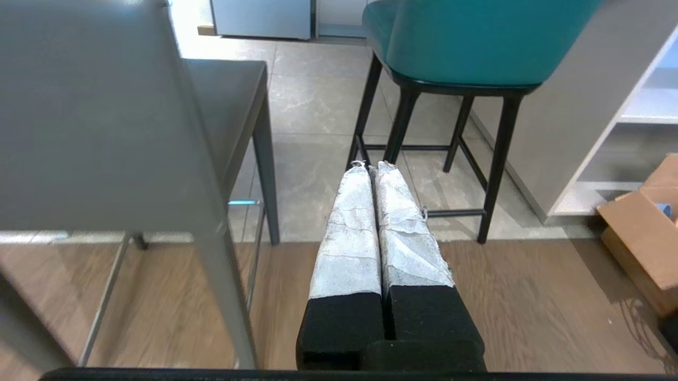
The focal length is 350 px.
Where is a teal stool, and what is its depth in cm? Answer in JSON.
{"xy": [467, 48], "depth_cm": 65.8}
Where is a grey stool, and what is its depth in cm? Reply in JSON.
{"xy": [130, 120], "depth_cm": 29.5}
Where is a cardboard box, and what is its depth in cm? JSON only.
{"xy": [646, 230], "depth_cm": 96.8}
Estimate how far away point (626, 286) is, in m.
1.057
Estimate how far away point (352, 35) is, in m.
2.433
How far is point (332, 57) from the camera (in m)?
2.168
